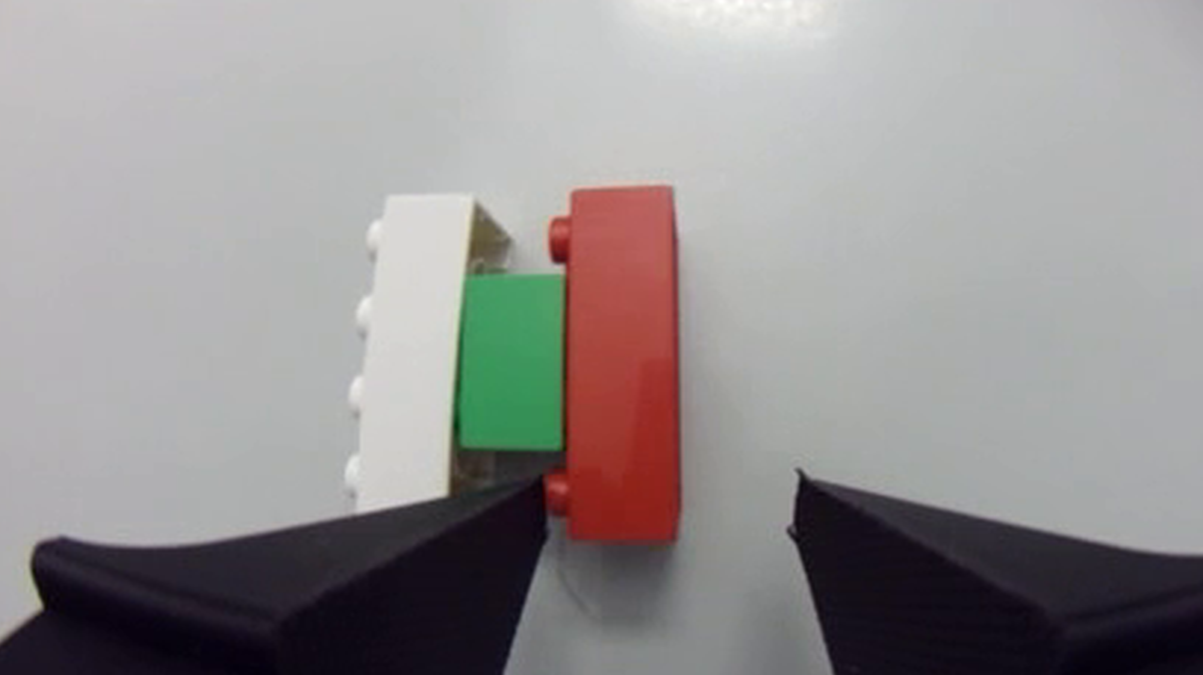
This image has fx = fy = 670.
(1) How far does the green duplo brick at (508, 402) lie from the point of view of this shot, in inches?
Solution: 4.5 in
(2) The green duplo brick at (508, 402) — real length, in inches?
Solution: 1.2 in
